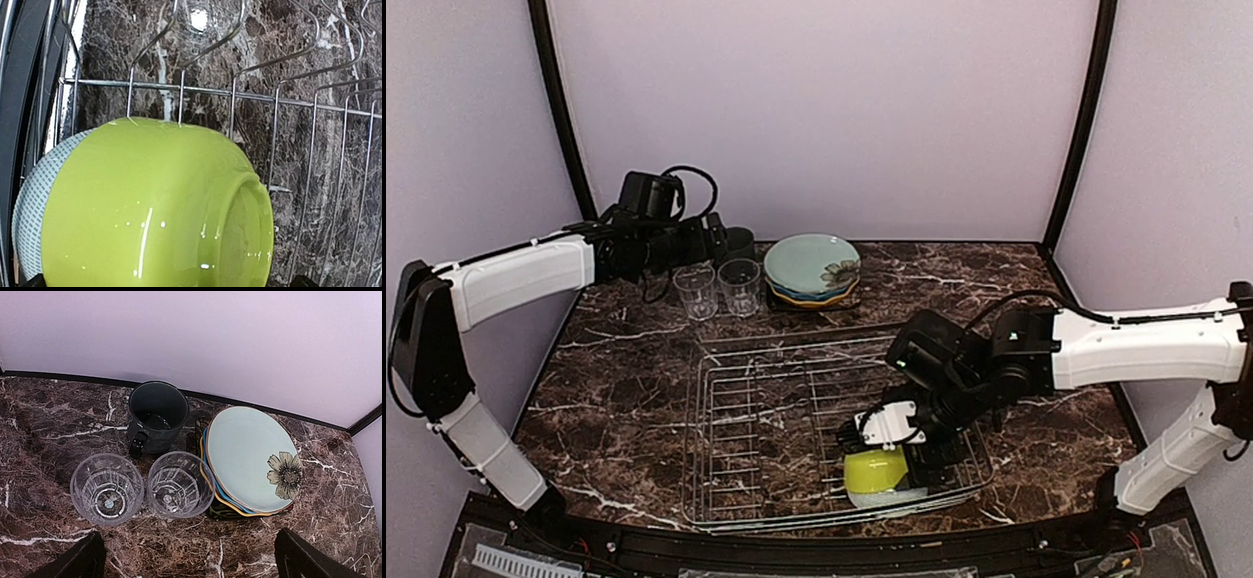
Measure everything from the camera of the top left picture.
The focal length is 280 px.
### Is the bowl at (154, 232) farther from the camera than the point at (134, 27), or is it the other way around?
point at (134, 27)

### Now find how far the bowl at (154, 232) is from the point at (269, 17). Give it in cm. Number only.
19.0

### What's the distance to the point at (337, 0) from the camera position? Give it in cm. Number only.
21.5

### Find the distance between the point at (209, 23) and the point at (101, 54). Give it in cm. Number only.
7.8

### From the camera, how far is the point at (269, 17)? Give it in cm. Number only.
20.0

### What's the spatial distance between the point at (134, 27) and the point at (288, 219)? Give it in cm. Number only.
18.1

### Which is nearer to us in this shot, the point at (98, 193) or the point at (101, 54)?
point at (98, 193)

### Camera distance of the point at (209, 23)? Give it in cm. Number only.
19.0

